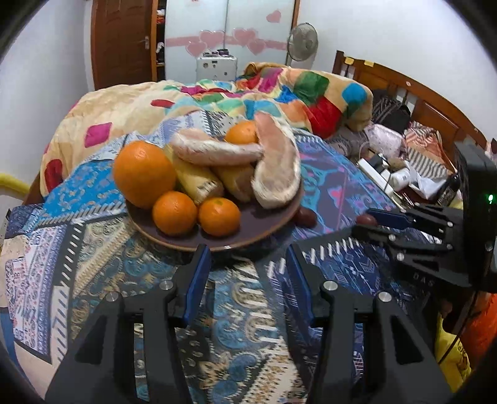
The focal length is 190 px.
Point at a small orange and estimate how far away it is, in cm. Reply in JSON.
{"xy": [220, 215], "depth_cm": 14.5}
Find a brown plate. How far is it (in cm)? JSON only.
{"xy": [257, 222], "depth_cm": 16.9}
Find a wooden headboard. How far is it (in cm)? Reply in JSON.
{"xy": [371, 77], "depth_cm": 97.8}
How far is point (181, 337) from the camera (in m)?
0.100
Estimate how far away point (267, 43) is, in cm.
156.9
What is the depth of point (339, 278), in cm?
14.0
